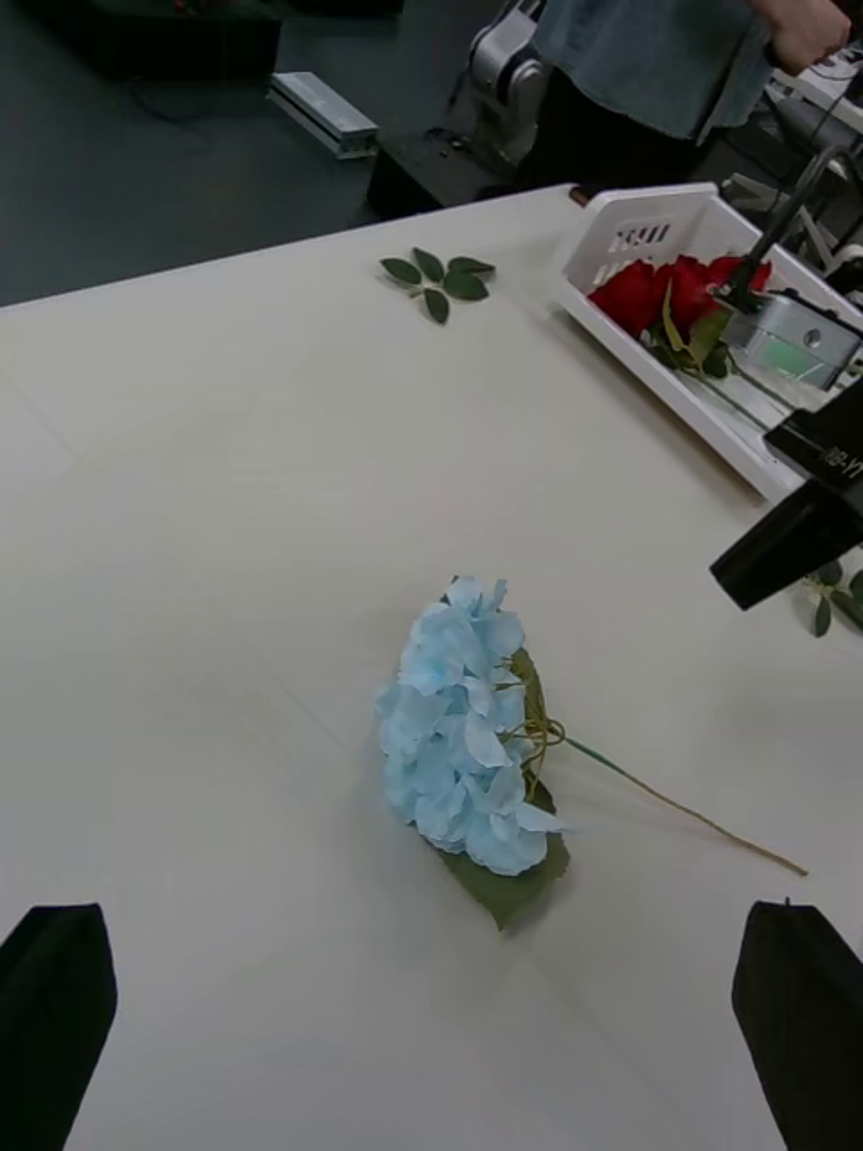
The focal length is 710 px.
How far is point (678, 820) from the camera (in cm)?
45.1
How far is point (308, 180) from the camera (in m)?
2.246
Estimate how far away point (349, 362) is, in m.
0.604
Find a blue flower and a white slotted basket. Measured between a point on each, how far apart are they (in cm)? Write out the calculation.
Blue flower: pixel (453, 745), depth ≈ 36.2 cm
White slotted basket: pixel (610, 234), depth ≈ 75.1 cm
Gap in the image plane ≈ 48.8 cm
Depth gap = 75.1 − 36.2 = 38.9 cm
Total distance = √(gap in the image plane² + depth gap²) = √(48.8² + 38.9²) = 62.4 cm
